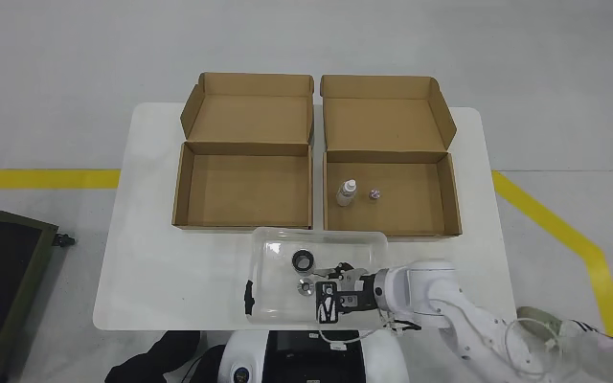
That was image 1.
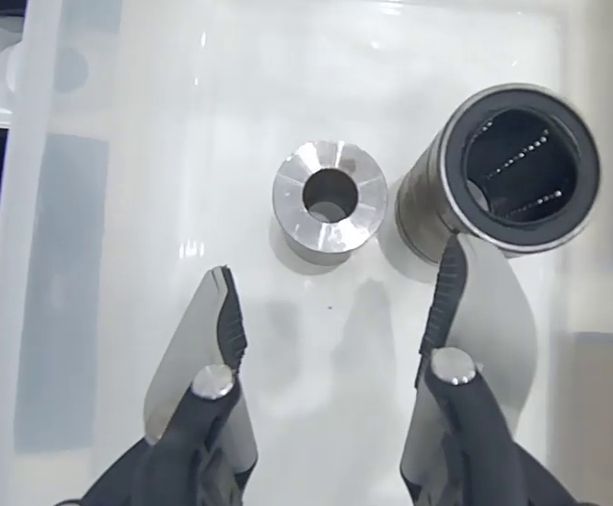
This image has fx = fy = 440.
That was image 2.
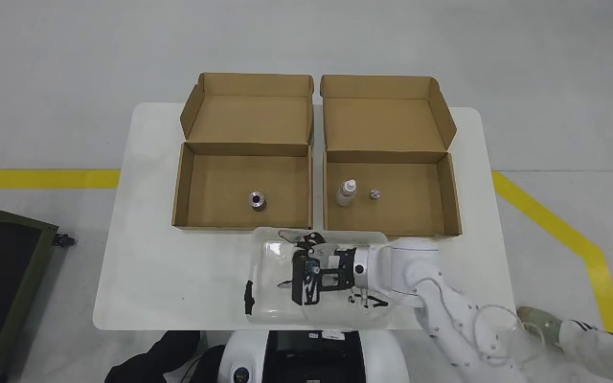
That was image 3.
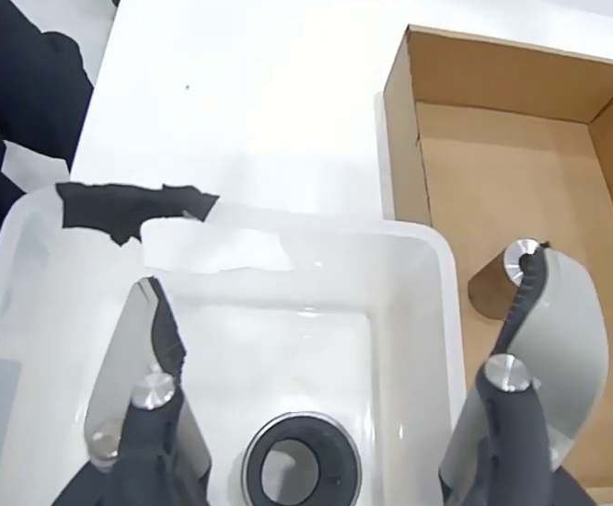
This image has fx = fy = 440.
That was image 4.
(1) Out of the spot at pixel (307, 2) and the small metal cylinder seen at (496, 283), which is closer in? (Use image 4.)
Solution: The small metal cylinder seen at (496, 283).
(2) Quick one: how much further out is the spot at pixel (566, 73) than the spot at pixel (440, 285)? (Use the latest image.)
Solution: 146 mm.
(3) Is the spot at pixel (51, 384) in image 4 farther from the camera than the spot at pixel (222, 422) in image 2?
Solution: Yes.
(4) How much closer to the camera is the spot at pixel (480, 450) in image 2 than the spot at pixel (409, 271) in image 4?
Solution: 162 mm.
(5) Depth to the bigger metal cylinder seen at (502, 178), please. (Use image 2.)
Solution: 159 mm.
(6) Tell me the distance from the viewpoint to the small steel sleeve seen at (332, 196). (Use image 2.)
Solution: 157 mm.
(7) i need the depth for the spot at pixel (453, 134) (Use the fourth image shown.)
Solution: 366 mm.
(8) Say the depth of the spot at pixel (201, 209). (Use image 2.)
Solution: 197 mm.
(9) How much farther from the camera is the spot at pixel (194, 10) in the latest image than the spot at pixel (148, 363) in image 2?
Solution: 211 mm.
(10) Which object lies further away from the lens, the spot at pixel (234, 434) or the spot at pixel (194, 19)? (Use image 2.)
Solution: The spot at pixel (194, 19).
